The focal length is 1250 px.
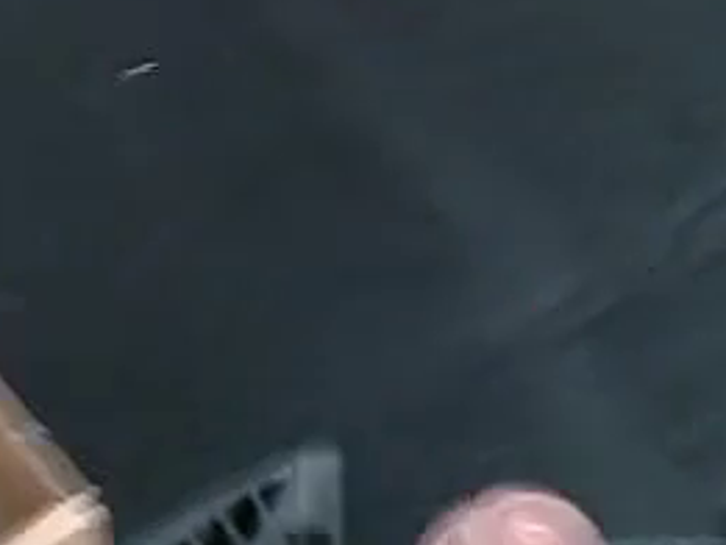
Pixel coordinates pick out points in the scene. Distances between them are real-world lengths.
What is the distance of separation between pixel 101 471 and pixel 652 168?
6.59 inches

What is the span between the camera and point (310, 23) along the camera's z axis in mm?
371

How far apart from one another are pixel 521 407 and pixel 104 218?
11.5 centimetres

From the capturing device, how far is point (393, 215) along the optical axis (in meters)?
0.33

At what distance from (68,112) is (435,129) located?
0.321 feet

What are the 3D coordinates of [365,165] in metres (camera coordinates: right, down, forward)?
(0.001, -0.029, 0.336)

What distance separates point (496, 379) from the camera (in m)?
0.29

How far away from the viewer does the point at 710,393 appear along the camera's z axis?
29.5cm

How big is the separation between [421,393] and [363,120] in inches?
3.55

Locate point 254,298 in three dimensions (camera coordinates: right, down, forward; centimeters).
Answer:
(-2.6, 0.6, 30.7)

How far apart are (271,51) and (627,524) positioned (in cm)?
17.1

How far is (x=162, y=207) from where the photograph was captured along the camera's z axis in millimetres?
324

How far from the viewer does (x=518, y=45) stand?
0.37 m

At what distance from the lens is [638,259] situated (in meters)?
0.32

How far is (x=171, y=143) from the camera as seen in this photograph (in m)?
0.34

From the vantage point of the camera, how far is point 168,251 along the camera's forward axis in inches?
12.40

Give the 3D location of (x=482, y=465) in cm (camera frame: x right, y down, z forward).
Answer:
(2.7, 4.4, 28.0)
